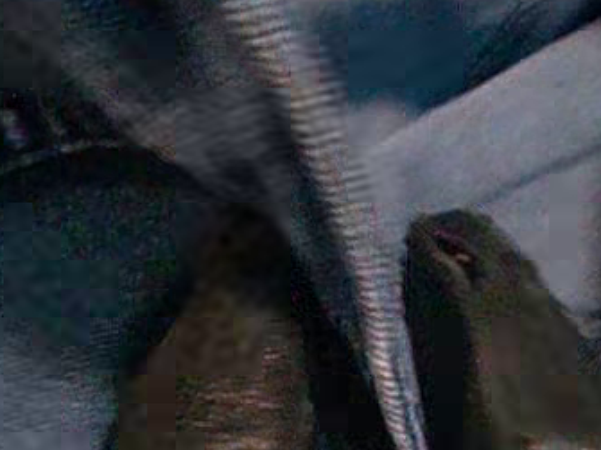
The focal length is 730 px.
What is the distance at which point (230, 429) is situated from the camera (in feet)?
0.191

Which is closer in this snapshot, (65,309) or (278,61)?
(278,61)

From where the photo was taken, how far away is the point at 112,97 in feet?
0.224

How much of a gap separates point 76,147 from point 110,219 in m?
0.010

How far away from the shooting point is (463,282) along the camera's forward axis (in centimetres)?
6.9

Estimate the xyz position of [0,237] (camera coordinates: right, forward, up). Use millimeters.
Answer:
(-38, 91, -2)

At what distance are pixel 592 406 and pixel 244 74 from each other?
3.9 centimetres

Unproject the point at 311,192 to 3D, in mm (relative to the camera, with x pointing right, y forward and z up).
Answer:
(1, 65, 3)

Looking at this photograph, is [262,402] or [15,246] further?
[15,246]

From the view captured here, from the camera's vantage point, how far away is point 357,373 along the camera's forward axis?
0.070 m

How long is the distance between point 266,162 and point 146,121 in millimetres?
13

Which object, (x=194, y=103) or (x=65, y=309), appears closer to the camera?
(x=194, y=103)

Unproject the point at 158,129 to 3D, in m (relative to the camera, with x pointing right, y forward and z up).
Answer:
(-0.014, 0.070, 0.009)

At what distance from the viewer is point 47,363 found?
9.5 centimetres

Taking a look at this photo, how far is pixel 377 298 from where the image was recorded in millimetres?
67

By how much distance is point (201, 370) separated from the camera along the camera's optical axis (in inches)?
2.44

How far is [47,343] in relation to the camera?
0.094 metres

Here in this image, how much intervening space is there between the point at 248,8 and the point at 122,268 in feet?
0.164

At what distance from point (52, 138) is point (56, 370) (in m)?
0.030

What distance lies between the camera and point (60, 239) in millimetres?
93
